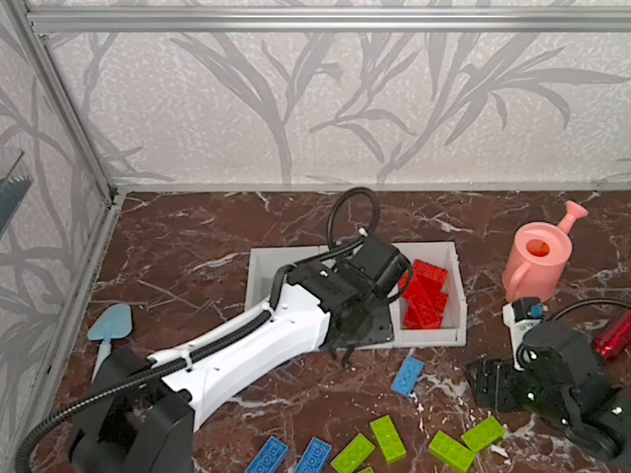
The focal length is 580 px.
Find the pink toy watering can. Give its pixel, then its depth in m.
(534, 266), 0.969 m
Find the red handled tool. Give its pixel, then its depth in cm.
(624, 331), 97.4 cm
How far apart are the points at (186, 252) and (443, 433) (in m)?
0.589
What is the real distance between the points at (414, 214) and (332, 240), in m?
0.421
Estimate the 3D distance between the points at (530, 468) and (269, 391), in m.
0.420
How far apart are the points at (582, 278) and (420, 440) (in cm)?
44.5
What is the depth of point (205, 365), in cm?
49.6
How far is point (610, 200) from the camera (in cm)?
121.9
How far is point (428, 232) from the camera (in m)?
1.165
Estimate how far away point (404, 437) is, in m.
0.891
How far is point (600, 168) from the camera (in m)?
1.247
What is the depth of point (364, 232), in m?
0.699
